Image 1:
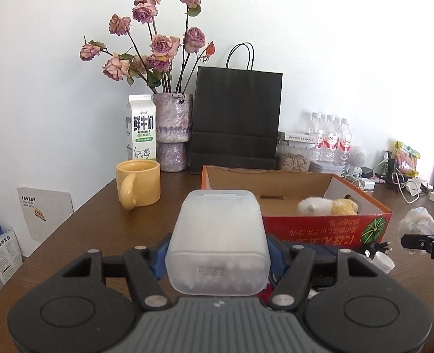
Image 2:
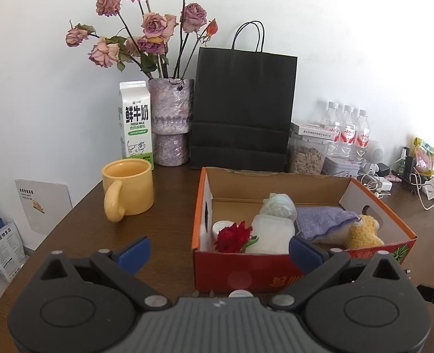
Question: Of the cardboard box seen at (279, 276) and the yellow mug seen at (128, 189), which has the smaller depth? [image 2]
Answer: the cardboard box

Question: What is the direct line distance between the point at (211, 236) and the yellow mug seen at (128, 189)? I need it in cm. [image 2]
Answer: 15.7 centimetres

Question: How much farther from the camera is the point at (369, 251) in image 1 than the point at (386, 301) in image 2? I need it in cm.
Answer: 23.2 centimetres

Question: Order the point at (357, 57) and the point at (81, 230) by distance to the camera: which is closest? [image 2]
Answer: the point at (81, 230)

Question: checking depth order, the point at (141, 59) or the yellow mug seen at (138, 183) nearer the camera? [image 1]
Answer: the yellow mug seen at (138, 183)

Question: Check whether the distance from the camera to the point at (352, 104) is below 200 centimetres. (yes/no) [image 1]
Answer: yes

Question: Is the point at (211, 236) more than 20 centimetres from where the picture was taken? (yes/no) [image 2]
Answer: yes

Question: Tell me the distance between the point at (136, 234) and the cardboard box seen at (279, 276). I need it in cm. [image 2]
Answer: 22.3 centimetres

